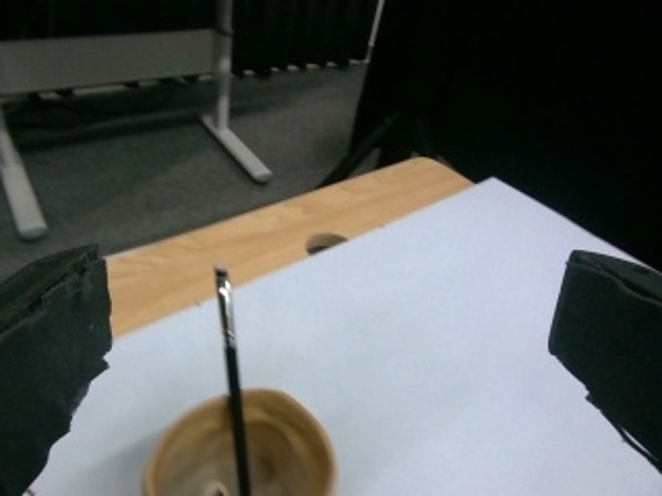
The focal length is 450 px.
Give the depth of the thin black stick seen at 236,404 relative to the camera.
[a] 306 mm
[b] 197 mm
[b]
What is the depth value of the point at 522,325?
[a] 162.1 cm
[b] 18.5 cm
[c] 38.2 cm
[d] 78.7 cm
[c]
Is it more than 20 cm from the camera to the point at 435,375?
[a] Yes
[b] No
[a]
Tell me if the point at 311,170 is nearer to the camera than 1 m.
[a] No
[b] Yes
[a]
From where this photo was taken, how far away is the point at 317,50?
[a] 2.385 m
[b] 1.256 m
[a]
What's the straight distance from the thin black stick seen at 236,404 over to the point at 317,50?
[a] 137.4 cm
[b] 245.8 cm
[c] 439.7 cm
[b]
